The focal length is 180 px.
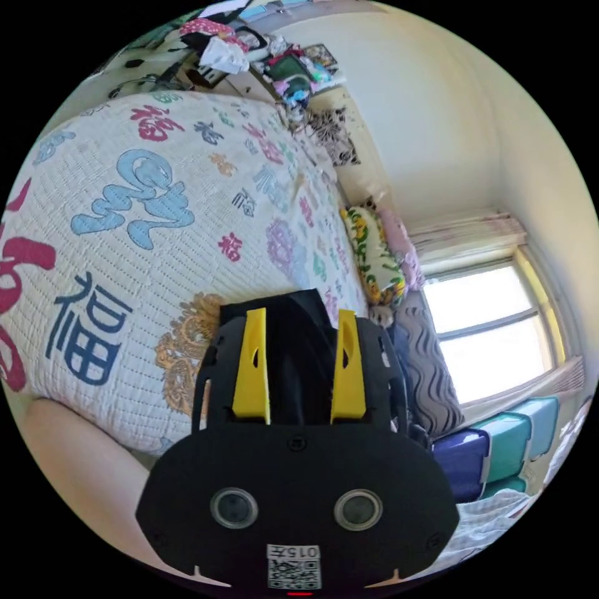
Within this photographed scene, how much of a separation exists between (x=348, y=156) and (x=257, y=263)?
1847mm

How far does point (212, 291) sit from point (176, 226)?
0.11 metres

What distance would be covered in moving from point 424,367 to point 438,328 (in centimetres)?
86.7

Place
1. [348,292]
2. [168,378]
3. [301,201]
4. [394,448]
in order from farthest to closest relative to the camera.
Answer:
[348,292] → [301,201] → [168,378] → [394,448]

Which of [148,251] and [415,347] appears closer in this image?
[148,251]

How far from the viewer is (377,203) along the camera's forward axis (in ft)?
6.23

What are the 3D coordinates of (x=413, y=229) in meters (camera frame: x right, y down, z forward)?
(1.521, -1.018, 1.952)

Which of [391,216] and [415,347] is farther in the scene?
[391,216]

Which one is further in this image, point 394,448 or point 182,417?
point 182,417

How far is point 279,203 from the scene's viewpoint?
1.510 ft

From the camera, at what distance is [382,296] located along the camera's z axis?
1.51 m

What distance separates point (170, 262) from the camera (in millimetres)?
181

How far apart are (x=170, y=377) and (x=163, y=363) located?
0.058ft

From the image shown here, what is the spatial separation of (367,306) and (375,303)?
0.10 m

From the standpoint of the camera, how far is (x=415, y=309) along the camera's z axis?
4.570ft

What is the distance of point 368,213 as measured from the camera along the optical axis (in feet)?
5.02

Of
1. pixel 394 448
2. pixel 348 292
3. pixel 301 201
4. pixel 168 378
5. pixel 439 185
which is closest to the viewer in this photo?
pixel 394 448

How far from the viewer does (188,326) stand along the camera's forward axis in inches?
7.47

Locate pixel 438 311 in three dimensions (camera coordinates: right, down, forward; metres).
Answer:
(1.614, 0.073, 1.695)

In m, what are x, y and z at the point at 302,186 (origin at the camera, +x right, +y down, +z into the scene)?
(0.007, -0.529, 0.675)

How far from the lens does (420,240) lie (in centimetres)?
183.3

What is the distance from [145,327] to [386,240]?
1.77 m

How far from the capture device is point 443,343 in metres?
1.49
